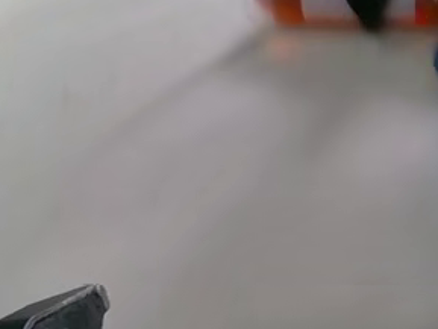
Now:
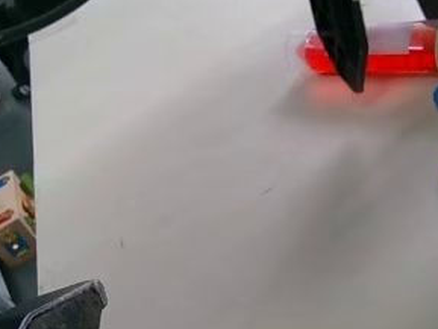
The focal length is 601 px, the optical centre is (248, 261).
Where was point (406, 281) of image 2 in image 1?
[379, 170]
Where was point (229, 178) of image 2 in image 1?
[203, 42]
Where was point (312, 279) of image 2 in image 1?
[281, 154]
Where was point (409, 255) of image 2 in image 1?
[386, 146]
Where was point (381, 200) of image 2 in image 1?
[363, 89]
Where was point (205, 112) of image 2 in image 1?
out of view
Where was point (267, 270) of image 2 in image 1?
[233, 139]
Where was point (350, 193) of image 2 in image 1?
[332, 77]
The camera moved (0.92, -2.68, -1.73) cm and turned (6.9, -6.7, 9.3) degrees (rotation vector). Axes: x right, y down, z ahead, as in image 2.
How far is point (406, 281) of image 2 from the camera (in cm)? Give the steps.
In image 1: (379, 170)
Lens distortion: small
With the camera's turn undone = (379, 170) rotated by (-6.9, 6.7, -9.3) degrees = (441, 215)
Parallax in y = 215 - 281 = -66 px
Pixels from centre = 215 - 261 = -46 px
Depth = (focal length * move down - pixels from centre * move ahead) / parallax = (601 * (-2.68) - (-46) * (-1.73)) / (-66) = (-1610.68 - 79.58) / (-66) = -1690.26 / (-66) = 25.6 cm
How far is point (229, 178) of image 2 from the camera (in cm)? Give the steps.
In image 1: (203, 42)
Lens distortion: small
With the camera's turn undone = (203, 42) rotated by (-6.9, 6.7, -9.3) degrees = (246, 126)
Parallax in y = 126 - 178 = -52 px
Pixels from centre = 126 - 261 = -135 px
Depth = (focal length * move down - pixels from centre * move ahead) / parallax = (601 * (-2.68) - (-135) * (-1.73)) / (-52) = (-1610.68 - 233.55) / (-52) = -1844.23 / (-52) = 35.5 cm
